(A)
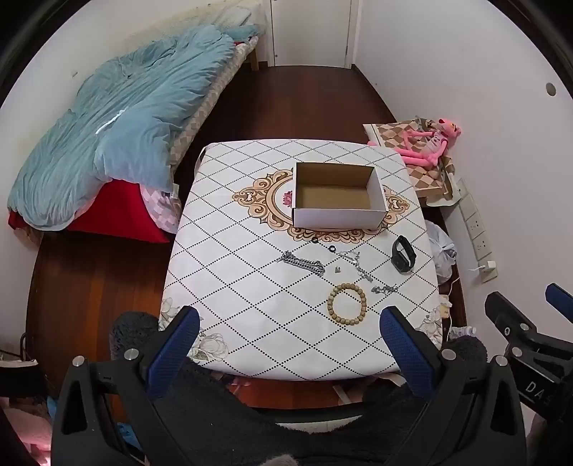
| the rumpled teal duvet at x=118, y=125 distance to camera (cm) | 41 |
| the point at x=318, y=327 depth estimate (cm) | 36 |
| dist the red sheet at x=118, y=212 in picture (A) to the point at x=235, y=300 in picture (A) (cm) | 57 |
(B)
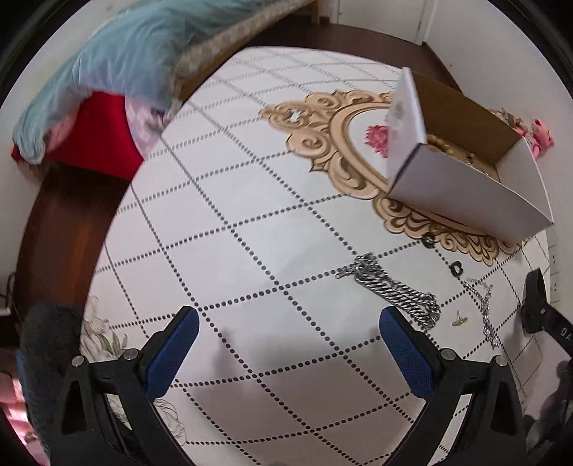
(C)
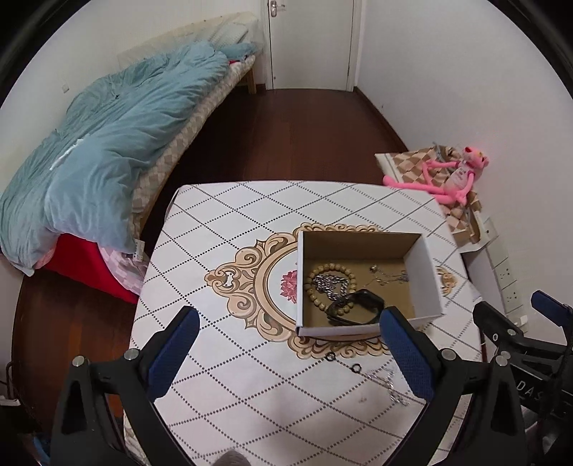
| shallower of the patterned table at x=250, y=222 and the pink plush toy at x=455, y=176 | patterned table |
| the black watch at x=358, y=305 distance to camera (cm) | 28 |
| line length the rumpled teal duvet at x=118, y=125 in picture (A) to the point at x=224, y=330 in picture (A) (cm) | 61 |
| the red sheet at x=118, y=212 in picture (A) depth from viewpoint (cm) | 59 |
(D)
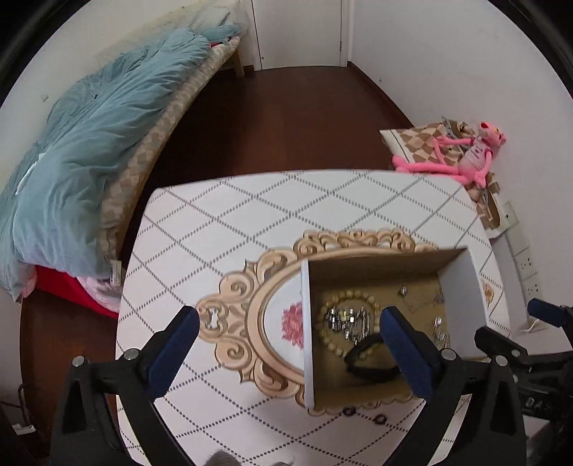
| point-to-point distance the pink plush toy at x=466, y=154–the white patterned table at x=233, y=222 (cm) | 77 |
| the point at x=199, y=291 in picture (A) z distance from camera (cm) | 39 |
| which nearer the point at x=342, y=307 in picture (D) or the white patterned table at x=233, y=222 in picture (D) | point at x=342, y=307 in picture (D) |
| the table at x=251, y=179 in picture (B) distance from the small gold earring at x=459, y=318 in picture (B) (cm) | 22 |
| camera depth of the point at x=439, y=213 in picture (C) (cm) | 38 |
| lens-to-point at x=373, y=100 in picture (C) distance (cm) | 150 |
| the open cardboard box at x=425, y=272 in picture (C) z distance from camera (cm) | 25 |
